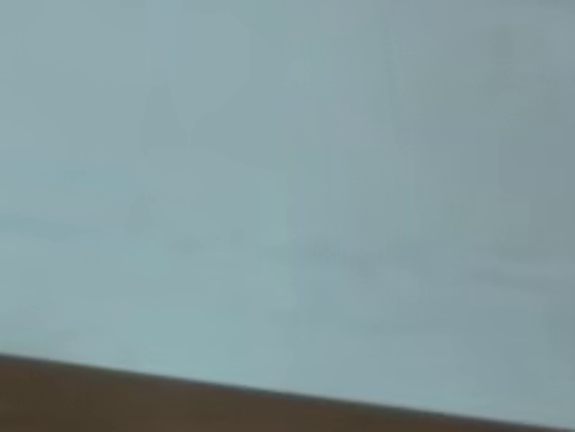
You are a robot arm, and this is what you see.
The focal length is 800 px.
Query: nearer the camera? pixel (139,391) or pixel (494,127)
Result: pixel (494,127)
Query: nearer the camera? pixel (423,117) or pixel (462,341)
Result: pixel (423,117)
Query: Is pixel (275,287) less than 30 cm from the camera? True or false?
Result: false
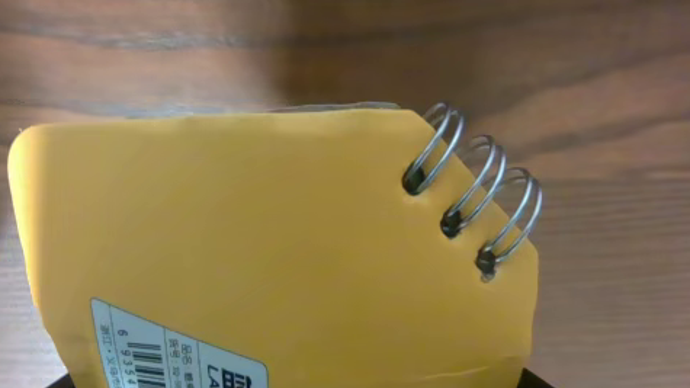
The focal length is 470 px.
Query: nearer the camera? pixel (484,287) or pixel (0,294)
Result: pixel (484,287)
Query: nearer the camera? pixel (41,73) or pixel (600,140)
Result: pixel (41,73)
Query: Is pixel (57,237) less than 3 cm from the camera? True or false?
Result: false
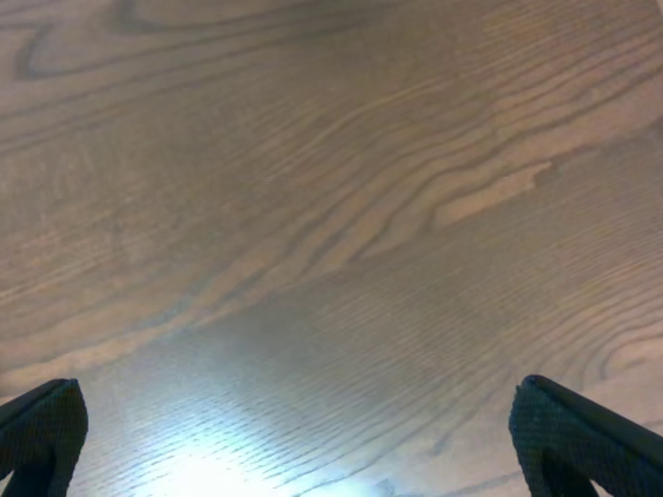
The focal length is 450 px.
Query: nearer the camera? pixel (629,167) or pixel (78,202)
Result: pixel (78,202)
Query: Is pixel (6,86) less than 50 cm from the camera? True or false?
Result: true
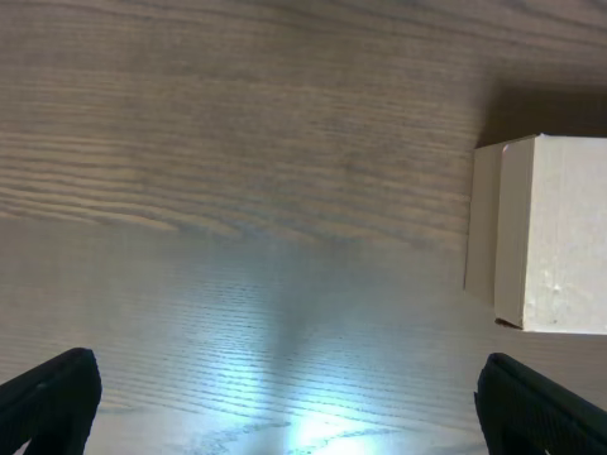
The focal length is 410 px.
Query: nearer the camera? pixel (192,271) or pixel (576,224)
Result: pixel (576,224)
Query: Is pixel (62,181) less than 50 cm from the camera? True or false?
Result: true
